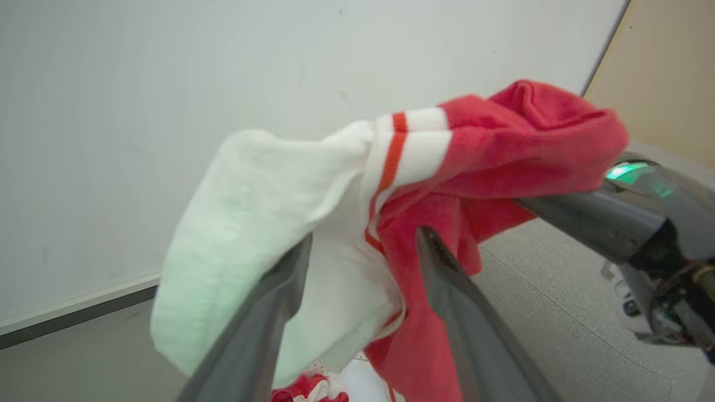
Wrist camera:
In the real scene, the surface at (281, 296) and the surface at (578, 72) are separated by 1.700 metres, point to point.
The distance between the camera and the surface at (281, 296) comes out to 0.079 metres.
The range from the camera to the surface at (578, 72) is 1.230 metres.
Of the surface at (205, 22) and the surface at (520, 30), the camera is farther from the surface at (520, 30).
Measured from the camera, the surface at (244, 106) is 0.548 metres away.
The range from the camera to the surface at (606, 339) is 0.327 metres.
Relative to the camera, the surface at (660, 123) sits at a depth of 0.887 metres.
